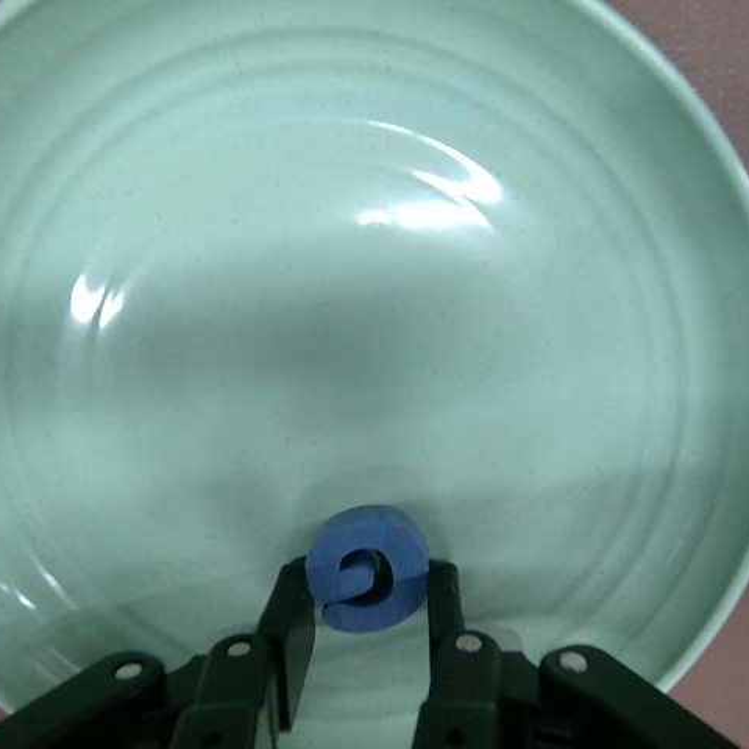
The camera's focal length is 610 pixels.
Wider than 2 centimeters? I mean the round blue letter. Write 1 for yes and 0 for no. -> 1
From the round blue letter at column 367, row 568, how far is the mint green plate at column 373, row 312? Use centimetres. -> around 6.3 centimeters
